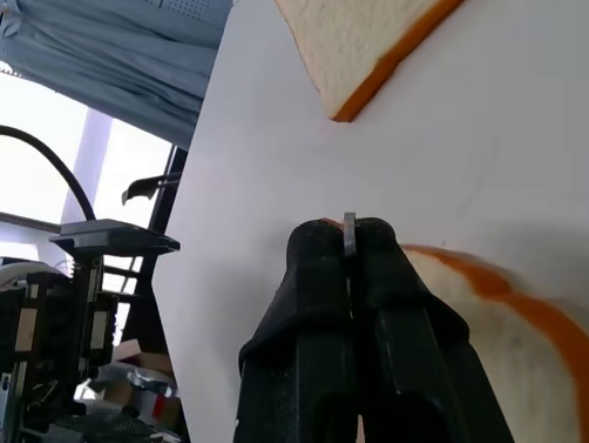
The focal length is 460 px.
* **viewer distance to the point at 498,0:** 149 mm
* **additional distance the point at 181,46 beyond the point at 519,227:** 1169 mm
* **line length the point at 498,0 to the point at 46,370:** 251 mm
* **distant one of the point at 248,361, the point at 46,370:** the point at 46,370
